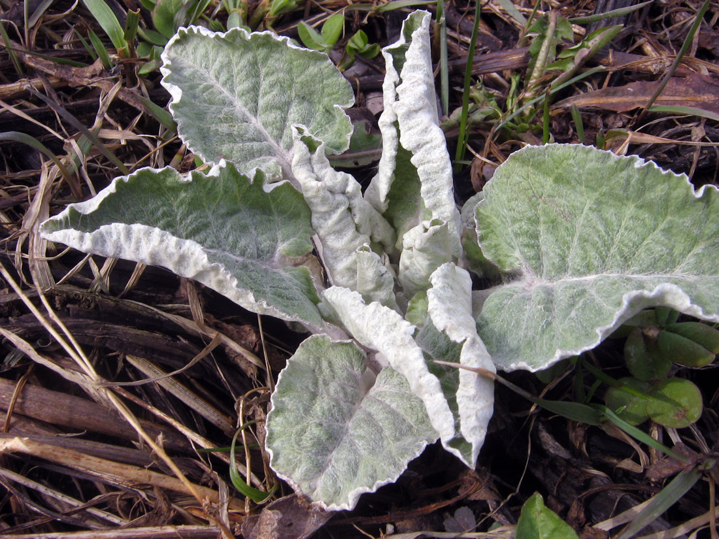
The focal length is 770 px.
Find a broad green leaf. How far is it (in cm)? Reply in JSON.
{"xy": [205, 235], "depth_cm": 29.7}
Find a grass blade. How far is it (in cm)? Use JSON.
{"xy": [636, 432], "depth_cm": 28.9}
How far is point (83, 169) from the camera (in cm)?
35.8
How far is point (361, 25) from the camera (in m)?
0.409
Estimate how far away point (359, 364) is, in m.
0.309
